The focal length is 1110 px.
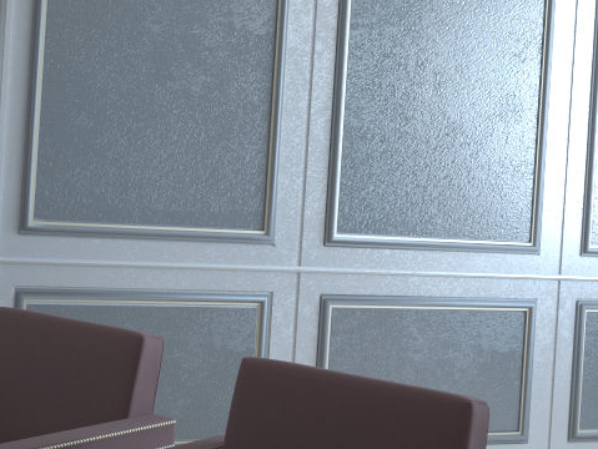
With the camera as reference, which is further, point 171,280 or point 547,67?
point 547,67

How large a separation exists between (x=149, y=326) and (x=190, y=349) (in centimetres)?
16

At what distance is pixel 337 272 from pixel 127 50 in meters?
1.00

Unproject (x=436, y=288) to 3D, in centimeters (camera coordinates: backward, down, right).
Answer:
(-382, 21, 46)

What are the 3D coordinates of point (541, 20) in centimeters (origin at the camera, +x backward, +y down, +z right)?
(-394, -71, 84)

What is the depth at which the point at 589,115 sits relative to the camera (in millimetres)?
4061

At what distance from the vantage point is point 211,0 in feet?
11.1

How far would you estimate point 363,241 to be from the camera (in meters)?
3.66

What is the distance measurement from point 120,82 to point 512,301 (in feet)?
5.24

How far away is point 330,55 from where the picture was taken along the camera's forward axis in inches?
141

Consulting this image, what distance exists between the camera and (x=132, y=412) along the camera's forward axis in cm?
215

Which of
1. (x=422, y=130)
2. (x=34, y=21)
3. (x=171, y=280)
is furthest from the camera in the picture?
(x=422, y=130)

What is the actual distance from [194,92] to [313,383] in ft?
5.42

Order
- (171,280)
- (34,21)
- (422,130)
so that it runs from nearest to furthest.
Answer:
(34,21)
(171,280)
(422,130)

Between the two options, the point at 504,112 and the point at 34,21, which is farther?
the point at 504,112

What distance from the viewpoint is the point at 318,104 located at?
3.57 meters

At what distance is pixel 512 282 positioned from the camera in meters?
3.96

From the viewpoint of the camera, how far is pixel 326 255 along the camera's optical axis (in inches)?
143

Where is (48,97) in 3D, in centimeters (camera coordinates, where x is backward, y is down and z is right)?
(-317, -37, -73)

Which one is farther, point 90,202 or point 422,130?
point 422,130

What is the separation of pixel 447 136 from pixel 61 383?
76.6 inches

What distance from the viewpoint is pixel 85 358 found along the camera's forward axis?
7.29 ft

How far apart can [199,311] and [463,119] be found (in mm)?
1138
